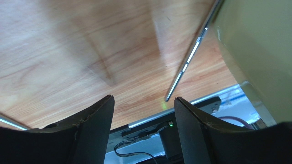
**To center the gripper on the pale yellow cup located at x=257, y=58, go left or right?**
Right

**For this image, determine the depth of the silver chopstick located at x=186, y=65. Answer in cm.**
15.8 cm

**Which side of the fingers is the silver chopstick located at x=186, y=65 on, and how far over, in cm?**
Right 4.6 cm

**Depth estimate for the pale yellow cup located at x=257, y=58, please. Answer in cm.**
8.1 cm

